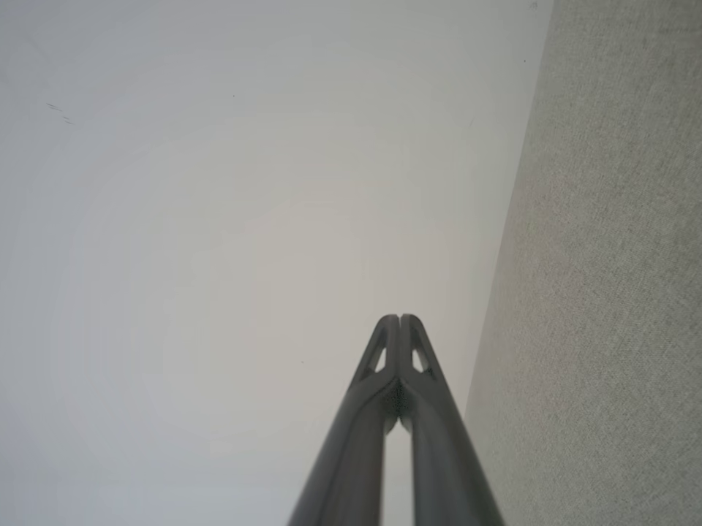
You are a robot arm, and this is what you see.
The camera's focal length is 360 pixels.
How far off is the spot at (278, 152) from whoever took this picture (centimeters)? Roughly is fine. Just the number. 54
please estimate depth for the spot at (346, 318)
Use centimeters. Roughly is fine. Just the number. 64
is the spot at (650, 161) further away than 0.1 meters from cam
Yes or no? Yes.
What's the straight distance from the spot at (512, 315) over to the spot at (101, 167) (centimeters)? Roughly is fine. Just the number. 59
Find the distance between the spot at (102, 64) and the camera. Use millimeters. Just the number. 492
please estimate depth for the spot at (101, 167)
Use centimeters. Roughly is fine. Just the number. 56
